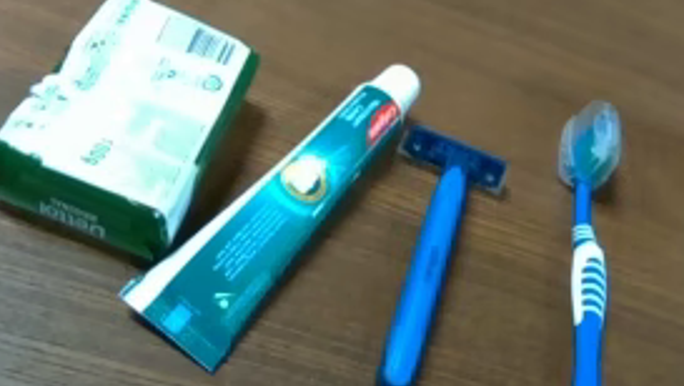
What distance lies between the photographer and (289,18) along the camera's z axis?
35.4 centimetres

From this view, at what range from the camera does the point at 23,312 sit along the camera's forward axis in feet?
0.764

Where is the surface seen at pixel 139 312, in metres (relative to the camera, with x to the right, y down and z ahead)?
(-0.058, 0.034, 0.236)

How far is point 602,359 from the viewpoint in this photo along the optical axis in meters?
0.278

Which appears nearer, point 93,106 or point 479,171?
point 93,106

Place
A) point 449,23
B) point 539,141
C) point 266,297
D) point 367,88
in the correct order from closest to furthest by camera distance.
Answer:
1. point 266,297
2. point 367,88
3. point 539,141
4. point 449,23

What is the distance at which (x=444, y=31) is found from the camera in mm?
380

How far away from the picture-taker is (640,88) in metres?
0.395

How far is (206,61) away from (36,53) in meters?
0.067

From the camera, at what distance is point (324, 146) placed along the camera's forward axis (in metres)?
0.281

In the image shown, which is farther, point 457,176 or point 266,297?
point 457,176

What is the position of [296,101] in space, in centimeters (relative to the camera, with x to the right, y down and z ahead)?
(-1.7, -3.5, 32.2)

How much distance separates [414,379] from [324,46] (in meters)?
0.157

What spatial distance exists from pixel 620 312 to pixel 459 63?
134 mm

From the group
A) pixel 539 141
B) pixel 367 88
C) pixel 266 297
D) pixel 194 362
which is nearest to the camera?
pixel 194 362

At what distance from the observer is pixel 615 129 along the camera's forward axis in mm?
326

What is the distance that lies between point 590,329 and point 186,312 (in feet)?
0.434

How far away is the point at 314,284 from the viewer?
10.48 inches

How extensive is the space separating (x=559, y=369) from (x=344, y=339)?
76 millimetres

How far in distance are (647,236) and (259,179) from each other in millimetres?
160

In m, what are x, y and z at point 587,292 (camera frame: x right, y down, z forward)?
(0.086, 0.035, 0.278)

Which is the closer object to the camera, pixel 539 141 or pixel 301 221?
pixel 301 221

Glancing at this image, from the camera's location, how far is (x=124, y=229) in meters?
0.244
